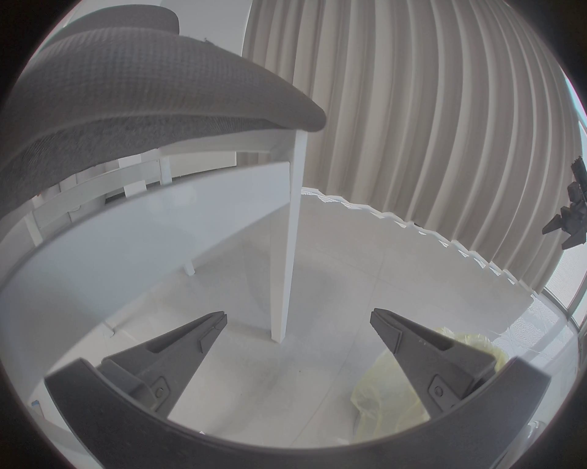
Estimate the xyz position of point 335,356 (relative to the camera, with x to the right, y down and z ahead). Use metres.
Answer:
(0.107, 0.318, 0.347)

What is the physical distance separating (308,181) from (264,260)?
95.1 centimetres

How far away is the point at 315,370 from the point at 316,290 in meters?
0.273

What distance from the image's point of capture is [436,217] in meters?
0.861

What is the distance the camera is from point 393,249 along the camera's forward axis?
856 mm

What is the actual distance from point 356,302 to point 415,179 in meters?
0.936

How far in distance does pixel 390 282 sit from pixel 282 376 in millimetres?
561

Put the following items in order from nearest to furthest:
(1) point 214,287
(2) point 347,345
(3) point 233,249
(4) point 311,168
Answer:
(2) point 347,345
(1) point 214,287
(3) point 233,249
(4) point 311,168

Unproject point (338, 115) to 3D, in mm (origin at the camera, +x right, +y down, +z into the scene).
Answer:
(328, -897, 989)

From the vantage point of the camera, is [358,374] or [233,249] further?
[233,249]

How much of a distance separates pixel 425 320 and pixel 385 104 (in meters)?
1.303

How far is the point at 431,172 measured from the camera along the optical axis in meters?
0.805

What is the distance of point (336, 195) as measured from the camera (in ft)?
4.311

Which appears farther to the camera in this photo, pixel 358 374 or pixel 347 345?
pixel 347 345

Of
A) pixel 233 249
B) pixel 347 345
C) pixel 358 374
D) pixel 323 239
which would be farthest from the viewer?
pixel 323 239

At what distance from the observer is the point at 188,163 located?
1.320 meters

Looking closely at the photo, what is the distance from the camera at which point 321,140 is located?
1198 millimetres

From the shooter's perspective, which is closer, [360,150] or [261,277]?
[261,277]

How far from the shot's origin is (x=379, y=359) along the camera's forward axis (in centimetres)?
33.4

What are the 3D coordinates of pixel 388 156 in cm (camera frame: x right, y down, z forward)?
(67.1, -56.1, 95.7)

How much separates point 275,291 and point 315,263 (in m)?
0.498

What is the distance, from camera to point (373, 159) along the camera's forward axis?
102.4 centimetres

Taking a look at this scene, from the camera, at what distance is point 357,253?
79.5 centimetres
